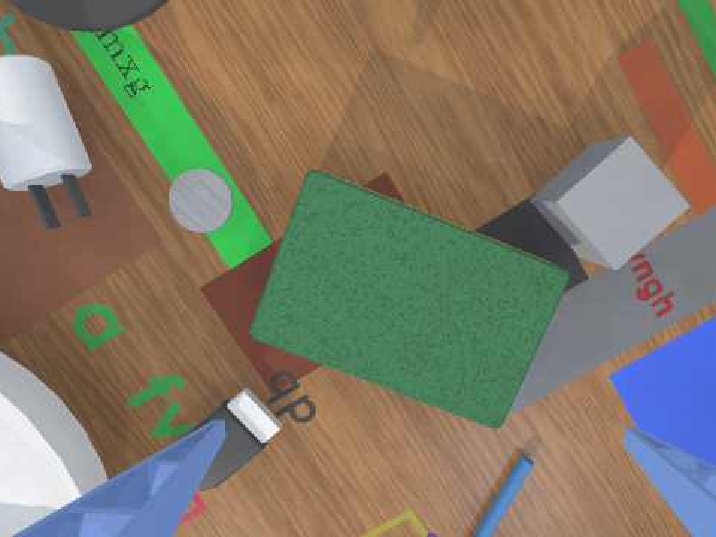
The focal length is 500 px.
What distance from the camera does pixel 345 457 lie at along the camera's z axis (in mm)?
211

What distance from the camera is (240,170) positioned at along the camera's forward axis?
0.194 metres

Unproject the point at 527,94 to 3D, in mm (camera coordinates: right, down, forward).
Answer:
(63, -65, 184)

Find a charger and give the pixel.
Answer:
(27, 129)

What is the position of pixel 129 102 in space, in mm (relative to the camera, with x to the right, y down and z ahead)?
(-86, -62, 192)

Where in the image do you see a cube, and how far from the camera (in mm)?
(609,202), 158 mm

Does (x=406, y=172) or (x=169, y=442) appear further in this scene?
(x=169, y=442)

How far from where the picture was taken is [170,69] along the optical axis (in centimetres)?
18.9

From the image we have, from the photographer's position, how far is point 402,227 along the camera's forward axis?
6.59 inches

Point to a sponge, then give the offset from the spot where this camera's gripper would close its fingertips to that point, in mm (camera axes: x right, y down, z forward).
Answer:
(406, 300), offset (-1, -32, 39)

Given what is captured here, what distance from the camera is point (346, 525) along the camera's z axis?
0.216 metres

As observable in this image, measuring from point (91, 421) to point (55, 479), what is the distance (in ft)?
0.091

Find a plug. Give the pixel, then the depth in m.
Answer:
[240,436], 0.200 m

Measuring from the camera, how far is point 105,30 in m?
0.187

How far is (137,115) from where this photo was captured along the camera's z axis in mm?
193

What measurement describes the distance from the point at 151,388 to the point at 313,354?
0.080 metres

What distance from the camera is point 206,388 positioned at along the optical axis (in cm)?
20.9

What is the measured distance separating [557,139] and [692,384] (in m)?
0.114

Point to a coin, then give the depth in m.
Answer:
(200, 200), 0.194 m

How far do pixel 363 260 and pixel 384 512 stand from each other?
116 millimetres

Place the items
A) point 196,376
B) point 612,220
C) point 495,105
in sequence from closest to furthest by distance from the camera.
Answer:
1. point 612,220
2. point 495,105
3. point 196,376

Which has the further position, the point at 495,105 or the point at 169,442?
the point at 169,442
